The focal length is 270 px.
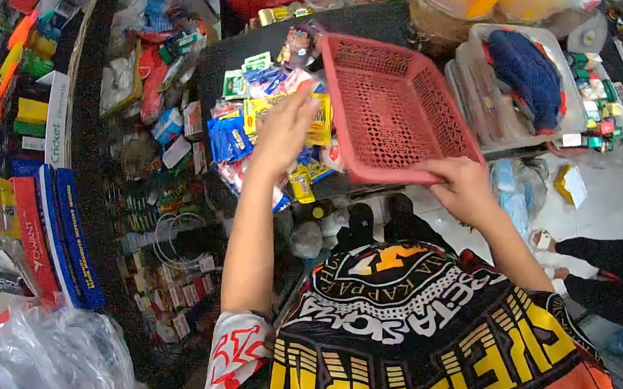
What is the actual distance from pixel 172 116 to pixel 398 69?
540 mm

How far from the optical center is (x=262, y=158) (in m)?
0.314

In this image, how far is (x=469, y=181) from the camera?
26.2 centimetres

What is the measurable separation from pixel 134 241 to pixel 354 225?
2.891ft

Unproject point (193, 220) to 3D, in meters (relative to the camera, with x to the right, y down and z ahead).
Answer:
(-0.327, 0.070, 0.683)

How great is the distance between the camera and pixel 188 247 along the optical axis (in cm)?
68.5

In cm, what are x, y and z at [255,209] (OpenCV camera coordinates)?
(-6.5, 1.7, 30.6)

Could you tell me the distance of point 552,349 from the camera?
11.2 cm

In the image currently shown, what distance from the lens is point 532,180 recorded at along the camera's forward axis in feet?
2.755

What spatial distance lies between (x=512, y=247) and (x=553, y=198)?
4.490 feet

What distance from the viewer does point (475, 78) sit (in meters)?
0.322

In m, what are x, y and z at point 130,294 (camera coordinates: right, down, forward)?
(-0.519, 0.273, 0.585)

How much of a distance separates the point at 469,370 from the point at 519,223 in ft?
3.381

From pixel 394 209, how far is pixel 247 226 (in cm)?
97.2

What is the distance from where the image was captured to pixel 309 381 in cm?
15.6

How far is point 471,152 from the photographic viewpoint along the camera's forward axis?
33.8 centimetres

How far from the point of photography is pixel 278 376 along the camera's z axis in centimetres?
17.4

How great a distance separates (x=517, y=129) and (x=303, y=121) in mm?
281
